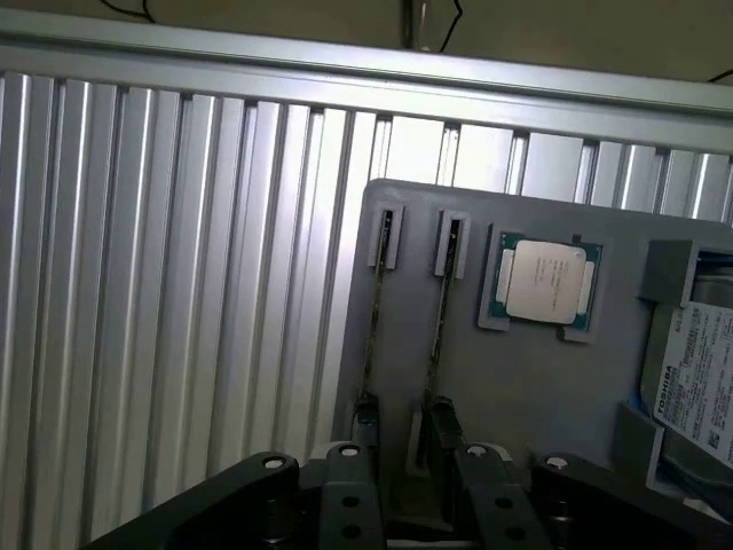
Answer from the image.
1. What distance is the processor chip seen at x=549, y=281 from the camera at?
23.8 centimeters.
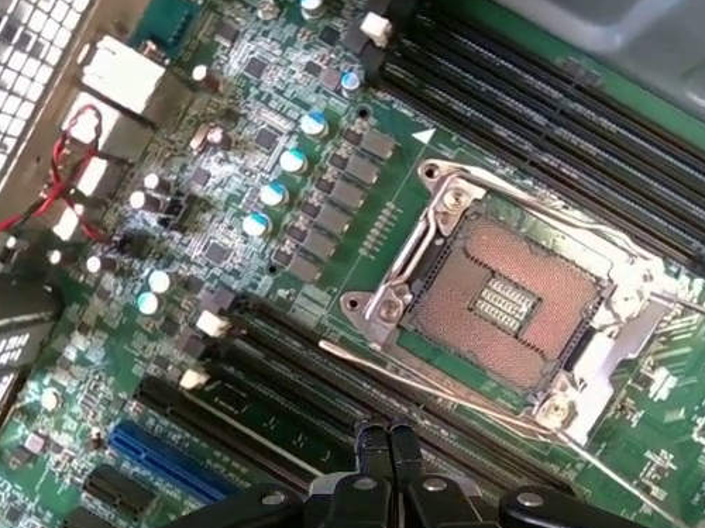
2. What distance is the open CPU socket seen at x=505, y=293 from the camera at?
20.2 centimeters.
